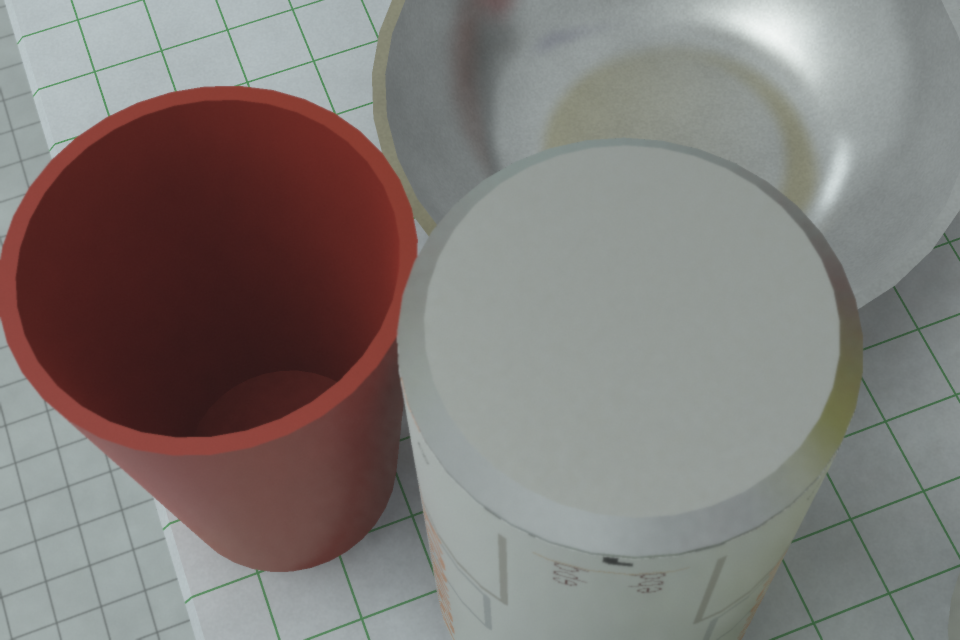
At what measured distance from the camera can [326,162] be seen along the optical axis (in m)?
0.269

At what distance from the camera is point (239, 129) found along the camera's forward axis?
0.270 meters

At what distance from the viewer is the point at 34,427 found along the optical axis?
3.289ft

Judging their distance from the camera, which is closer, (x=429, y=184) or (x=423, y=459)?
(x=423, y=459)

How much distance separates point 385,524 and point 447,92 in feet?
0.339

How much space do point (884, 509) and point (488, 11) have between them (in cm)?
14.9

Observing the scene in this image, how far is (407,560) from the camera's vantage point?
0.323m

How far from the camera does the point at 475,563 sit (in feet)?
0.763

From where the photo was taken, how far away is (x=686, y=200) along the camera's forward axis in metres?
0.220

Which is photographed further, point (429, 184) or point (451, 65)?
point (451, 65)

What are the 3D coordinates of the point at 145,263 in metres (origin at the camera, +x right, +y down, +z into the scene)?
(-0.064, -0.011, 0.289)

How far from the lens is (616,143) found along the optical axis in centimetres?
22.6

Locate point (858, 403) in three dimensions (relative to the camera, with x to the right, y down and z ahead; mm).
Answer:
(84, 19, 337)

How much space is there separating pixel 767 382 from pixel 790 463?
12 millimetres

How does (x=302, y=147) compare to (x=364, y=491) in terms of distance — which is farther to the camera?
(x=364, y=491)

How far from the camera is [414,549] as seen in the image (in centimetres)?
32.4

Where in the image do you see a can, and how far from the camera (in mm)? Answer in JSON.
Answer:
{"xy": [621, 392], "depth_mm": 206}

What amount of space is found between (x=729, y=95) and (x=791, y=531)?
6.66 inches
